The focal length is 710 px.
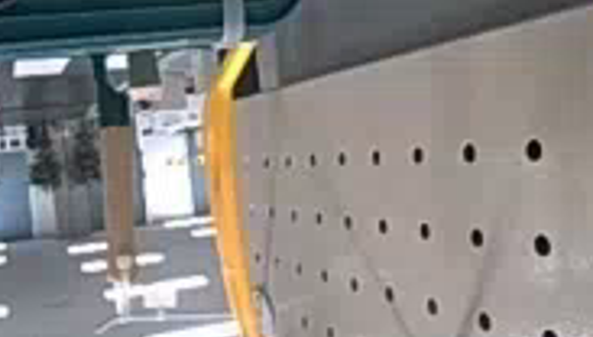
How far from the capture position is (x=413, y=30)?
331mm

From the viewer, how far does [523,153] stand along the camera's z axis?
0.228 metres

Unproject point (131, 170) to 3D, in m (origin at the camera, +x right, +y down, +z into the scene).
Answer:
(-0.097, 0.001, 0.403)

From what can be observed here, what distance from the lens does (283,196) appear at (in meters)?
0.393

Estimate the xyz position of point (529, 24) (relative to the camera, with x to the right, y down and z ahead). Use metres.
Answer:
(0.068, -0.043, 0.222)

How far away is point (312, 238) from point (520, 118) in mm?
158

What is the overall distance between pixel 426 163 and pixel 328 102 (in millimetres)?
76

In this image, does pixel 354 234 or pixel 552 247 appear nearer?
pixel 552 247

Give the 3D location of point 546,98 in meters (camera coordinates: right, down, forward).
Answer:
(0.072, -0.021, 0.219)

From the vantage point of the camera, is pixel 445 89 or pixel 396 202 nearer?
pixel 445 89

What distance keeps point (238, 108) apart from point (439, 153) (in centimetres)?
19.9

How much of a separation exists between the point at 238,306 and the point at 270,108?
0.175 metres

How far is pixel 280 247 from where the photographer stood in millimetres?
404

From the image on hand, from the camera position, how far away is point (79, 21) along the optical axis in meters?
0.147

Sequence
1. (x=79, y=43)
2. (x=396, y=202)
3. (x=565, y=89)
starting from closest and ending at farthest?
1. (x=79, y=43)
2. (x=565, y=89)
3. (x=396, y=202)

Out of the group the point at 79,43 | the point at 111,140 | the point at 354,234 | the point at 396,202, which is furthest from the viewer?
the point at 111,140

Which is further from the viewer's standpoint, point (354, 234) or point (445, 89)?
point (354, 234)

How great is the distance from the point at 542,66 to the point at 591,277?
0.062 m

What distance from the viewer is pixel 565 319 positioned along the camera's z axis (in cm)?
22.1

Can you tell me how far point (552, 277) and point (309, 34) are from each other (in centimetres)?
24.1

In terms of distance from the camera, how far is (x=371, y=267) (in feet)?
1.037

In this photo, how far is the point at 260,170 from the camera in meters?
0.418

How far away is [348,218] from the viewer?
334mm
